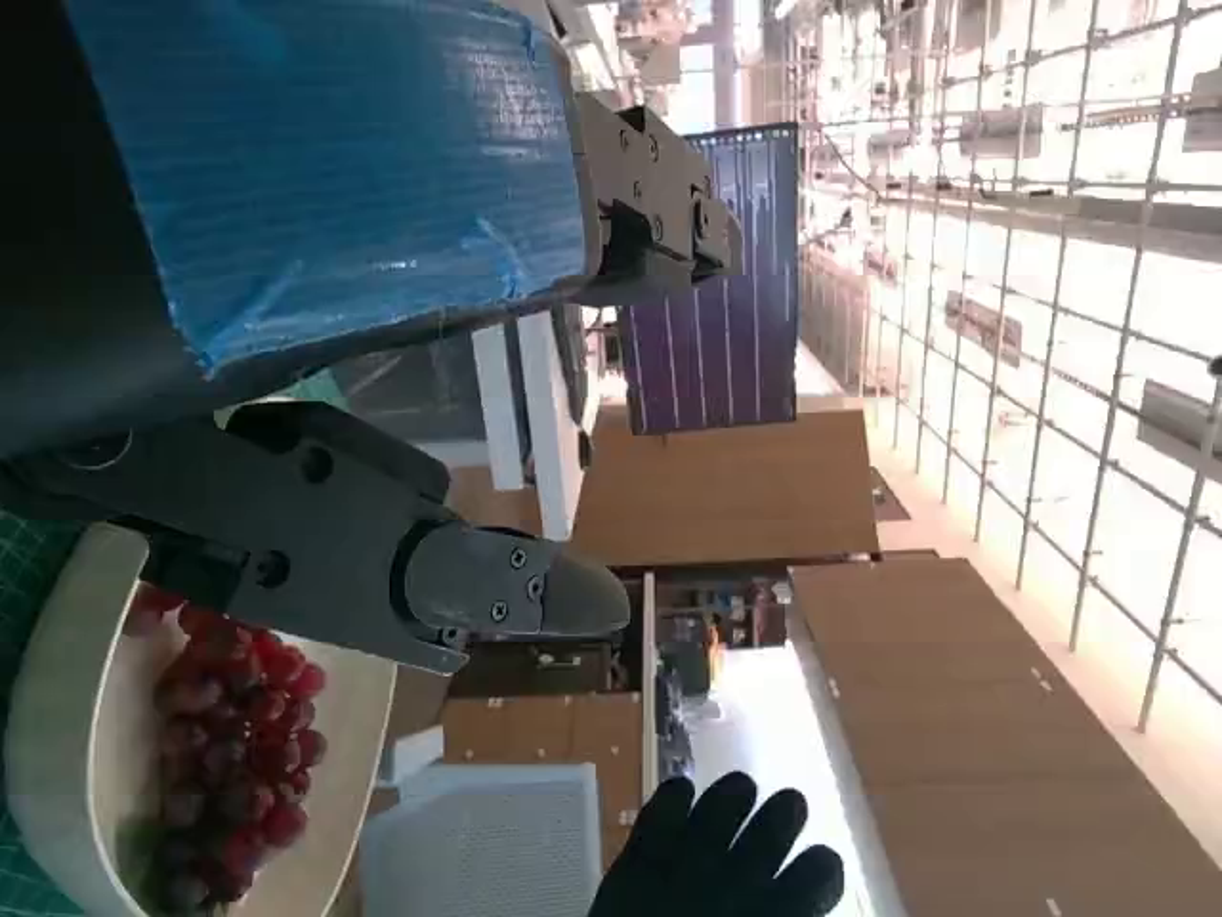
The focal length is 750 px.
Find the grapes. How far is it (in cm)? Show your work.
Position in the image: (231, 734)
Edges: (158, 755), (326, 746)
Apparent size = √((326 − 158)² + (755 − 746)²) = 168 px
Actual size ≈ 7.3 cm
Distance = focal length × actual size ÷ apparent size = 750 × 7.3 ÷ 168 = 32.6 cm
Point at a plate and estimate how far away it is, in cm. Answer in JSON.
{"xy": [58, 767], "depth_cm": 22.8}
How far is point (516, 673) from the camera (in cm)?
282.4
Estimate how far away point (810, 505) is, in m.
3.398
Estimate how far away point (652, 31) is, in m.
4.226
